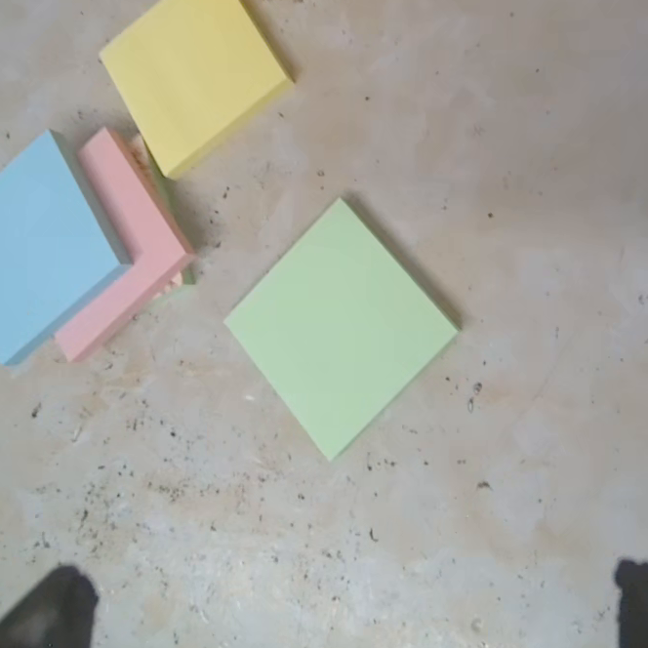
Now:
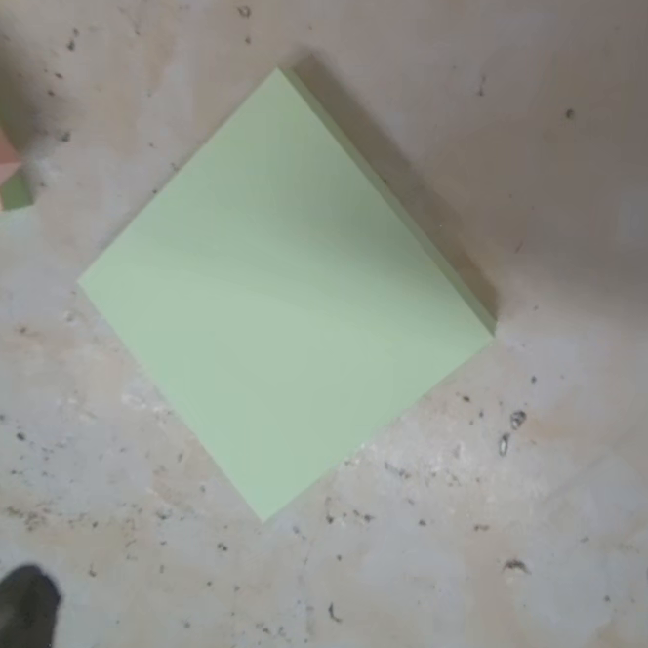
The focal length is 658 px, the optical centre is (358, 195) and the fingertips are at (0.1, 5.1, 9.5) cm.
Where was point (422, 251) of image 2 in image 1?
[418, 289]
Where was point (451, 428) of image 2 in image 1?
[440, 398]
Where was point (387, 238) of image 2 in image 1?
[398, 283]
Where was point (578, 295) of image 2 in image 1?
[504, 312]
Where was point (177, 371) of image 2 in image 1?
[280, 368]
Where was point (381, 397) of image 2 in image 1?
[396, 373]
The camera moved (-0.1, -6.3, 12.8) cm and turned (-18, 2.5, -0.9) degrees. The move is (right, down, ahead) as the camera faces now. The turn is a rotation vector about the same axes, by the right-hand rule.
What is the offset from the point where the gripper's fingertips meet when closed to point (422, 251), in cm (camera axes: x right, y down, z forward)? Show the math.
Match in image 1: (418, 289)
Lens distortion: small
Without the rotation = (418, 289) rotated by (18, -2.5, 0.9) degrees = (389, 81)
Parallax in y = 81 - 251 = -170 px
Pixels from centre = 81 - 195 = -114 px
Depth = (focal length * move down - pixels from centre * move ahead) / parallax = (658 * (-6.3) - (-114) * 12.8) / (-170) = (-4145.4 - (-1459.2)) / (-170) = -2686.2 / (-170) = 15.8 cm
Right of the camera = (x - centre x) * depth / focal length = (422 - 358) * 15.8 / 658 = 1.5 cm
Down from the camera = (y - centre y) * depth / focal length = (251 - 195) * 15.8 / 658 = 1.3 cm
From the fingertips = (right, down, depth) - fingertips = (1.5, 1.3, 15.8) - (0.1, 5.1, 9.5) = (1.4, -3.8, 6.3) cm
Between the fingers? no
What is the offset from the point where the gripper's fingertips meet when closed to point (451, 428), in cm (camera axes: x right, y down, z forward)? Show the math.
Match in image 1: (440, 398)
Lens distortion: small
Without the rotation = (440, 398) rotated by (18, -2.5, 0.9) degrees = (406, 186)
Parallax in y = 186 - 428 = -242 px
Pixels from centre = 186 - 195 = -9 px
Depth = (focal length * move down - pixels from centre * move ahead) / parallax = (658 * (-6.3) - (-9) * 12.8) / (-242) = (-4145.4 - (-115.2)) / (-242) = -4030.2 / (-242) = 16.7 cm
Right of the camera ~ 2.4 cm
Down from the camera ~ 5.5 cm
From the fingertips = (right, down, depth) - fingertips = (2.4, 5.5, 16.7) - (0.1, 5.1, 9.5) = (2.3, 0.4, 7.2) cm
Between the fingers? no
